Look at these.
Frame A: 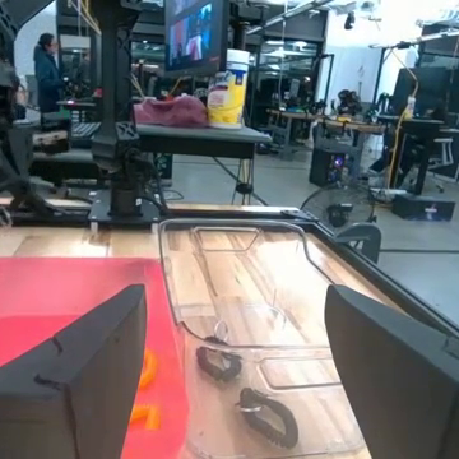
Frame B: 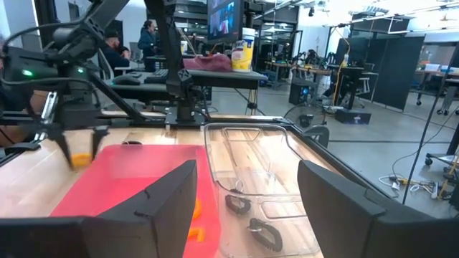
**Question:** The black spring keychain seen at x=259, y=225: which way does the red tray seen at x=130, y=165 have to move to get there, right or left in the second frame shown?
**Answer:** right

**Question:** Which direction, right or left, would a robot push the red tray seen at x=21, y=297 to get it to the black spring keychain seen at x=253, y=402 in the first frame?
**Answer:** right

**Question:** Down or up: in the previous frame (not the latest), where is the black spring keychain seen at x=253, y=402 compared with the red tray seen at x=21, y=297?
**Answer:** down

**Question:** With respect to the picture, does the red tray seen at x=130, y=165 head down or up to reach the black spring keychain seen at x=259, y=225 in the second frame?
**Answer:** down

